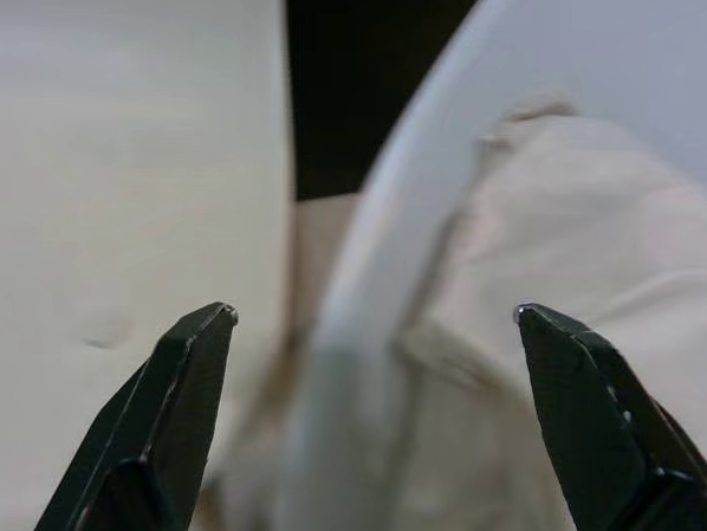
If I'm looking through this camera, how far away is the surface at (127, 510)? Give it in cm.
The camera is 6.9 cm from the surface at (127, 510).
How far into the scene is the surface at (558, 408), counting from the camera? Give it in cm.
The surface at (558, 408) sits about 9.4 cm away.
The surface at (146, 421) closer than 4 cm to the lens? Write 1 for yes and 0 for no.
0
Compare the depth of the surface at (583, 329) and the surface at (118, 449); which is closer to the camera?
Going with the surface at (118, 449).
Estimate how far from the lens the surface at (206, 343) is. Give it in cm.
About 9.3 cm from the camera.
